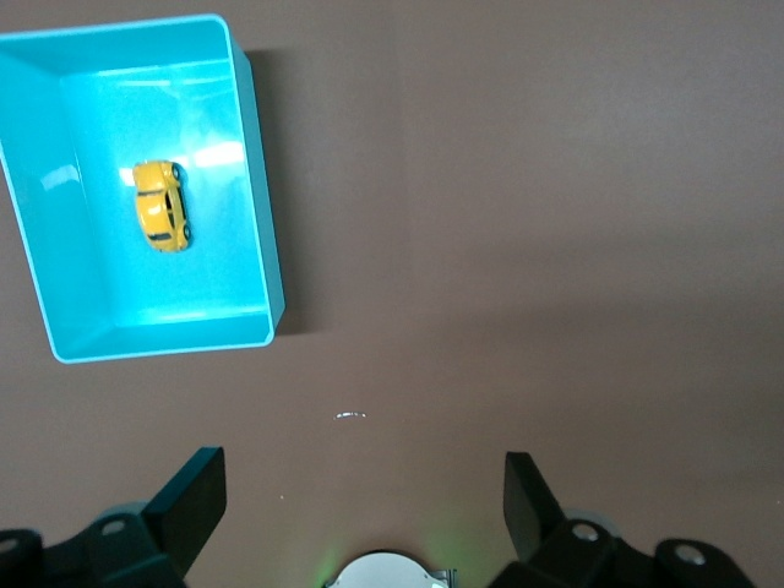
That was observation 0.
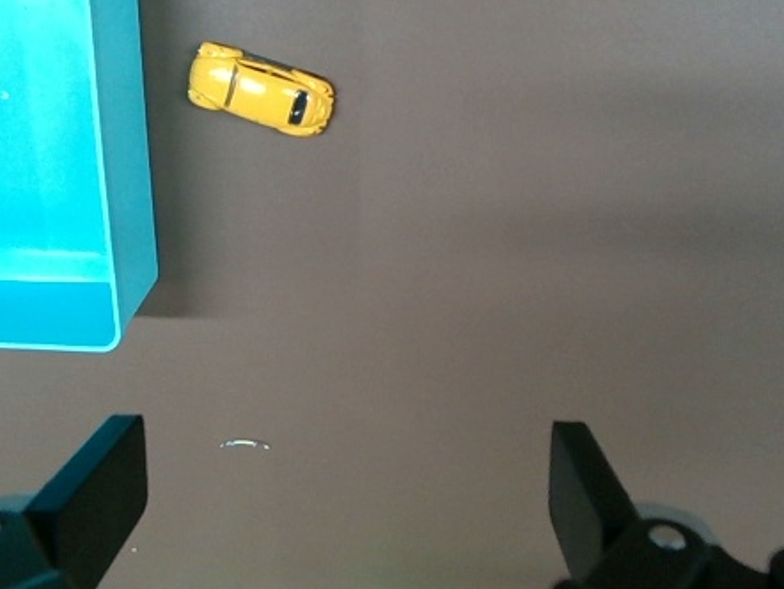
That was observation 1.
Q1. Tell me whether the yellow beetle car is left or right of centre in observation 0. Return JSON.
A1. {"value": "left"}

